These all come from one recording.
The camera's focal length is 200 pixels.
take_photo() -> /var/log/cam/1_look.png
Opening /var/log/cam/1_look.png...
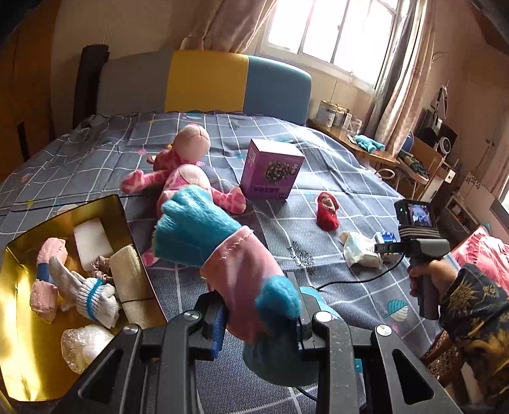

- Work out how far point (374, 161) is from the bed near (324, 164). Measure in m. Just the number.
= 0.703
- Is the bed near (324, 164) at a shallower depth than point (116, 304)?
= No.
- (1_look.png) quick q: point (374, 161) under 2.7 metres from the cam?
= Yes.
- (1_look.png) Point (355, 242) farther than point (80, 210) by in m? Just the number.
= 0.113
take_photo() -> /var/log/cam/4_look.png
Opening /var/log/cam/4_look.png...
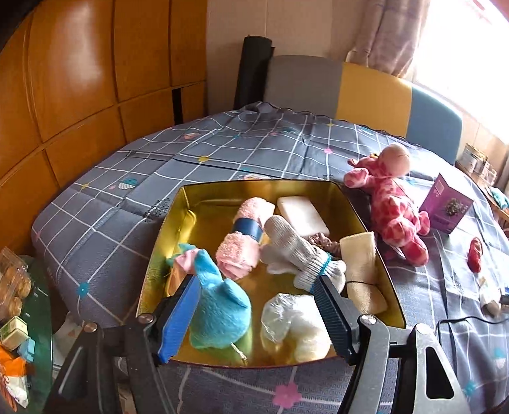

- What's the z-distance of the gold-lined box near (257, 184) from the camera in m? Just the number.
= 0.355
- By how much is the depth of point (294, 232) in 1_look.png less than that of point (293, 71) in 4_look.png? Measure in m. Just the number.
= 0.475
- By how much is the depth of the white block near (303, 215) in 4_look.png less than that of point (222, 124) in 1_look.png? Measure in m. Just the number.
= 0.447
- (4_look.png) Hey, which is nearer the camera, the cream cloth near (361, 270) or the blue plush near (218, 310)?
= blue plush
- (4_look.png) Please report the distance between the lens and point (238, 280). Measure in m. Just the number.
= 0.251
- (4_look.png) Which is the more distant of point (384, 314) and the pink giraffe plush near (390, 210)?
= pink giraffe plush near (390, 210)
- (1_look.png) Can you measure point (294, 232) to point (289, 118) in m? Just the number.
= 0.831
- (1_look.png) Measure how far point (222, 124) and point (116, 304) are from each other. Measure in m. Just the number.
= 0.737
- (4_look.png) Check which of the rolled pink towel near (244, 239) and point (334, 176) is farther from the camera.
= point (334, 176)
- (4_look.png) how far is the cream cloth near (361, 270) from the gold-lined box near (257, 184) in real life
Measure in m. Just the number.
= 0.219
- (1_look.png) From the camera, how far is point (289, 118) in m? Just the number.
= 1.023
